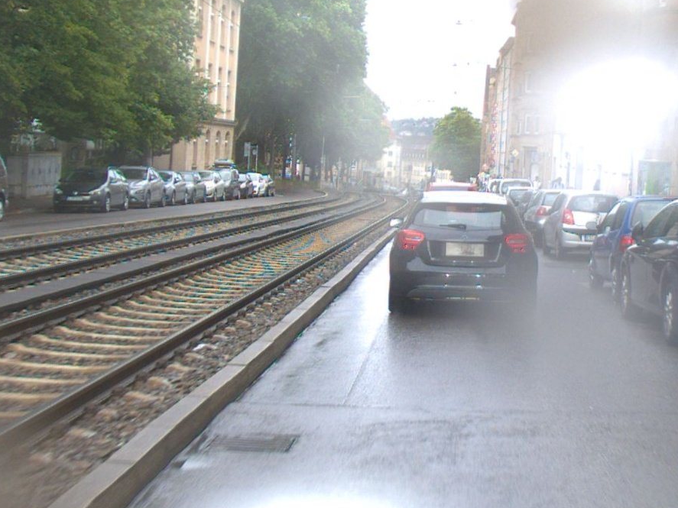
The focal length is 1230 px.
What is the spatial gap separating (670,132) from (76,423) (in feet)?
106

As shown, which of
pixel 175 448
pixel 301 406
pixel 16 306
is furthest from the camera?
pixel 16 306

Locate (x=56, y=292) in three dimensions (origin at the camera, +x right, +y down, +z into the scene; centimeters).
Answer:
(-317, 40, 1440)

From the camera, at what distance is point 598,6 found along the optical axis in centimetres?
5897

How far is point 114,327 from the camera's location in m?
12.9

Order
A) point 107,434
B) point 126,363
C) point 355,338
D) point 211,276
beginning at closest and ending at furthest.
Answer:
point 107,434 → point 126,363 → point 355,338 → point 211,276

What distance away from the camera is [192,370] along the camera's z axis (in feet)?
33.1

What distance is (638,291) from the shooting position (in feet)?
46.8

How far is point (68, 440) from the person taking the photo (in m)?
7.51

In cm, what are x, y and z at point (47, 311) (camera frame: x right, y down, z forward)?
(-312, 58, 1375)

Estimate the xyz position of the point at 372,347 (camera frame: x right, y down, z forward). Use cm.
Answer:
(33, 85, 1189)

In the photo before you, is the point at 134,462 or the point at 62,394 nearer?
the point at 134,462

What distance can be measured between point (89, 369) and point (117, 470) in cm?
424

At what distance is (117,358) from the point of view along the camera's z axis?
10844 mm

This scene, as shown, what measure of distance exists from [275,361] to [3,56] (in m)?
29.0

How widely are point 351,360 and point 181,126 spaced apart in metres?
54.7

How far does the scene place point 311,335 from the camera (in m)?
12.4

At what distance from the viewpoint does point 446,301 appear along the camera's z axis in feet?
45.5

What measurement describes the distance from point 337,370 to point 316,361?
462 millimetres

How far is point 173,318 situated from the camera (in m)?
14.1

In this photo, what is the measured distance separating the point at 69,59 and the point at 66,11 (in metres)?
1.69

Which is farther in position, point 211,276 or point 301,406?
point 211,276

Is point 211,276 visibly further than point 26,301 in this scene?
Yes
